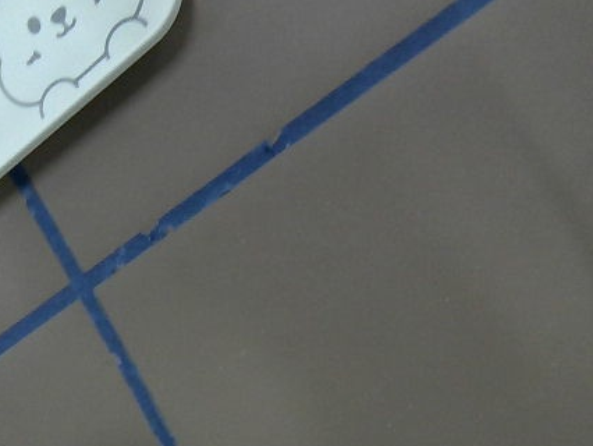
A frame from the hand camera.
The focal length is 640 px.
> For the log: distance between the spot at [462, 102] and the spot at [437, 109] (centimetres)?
1.1 cm
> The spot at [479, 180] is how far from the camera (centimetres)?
29.3 cm
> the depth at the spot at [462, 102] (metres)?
0.295 m
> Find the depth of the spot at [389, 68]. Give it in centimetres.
30.3 cm
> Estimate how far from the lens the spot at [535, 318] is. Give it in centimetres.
28.6 cm
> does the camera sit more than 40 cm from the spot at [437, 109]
no
